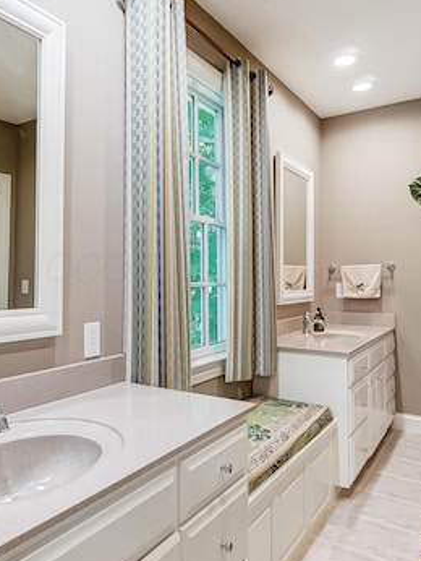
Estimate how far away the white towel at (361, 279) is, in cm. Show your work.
Edges: (340, 281), (381, 281)
Real span ~ 34.5 cm
Span in pixels = 381 - 340 = 41 px
Focal length ~ 450 px
Distance = focal length * real span / span in pixels = 450 * 34.5 / 41 = 378.7 cm
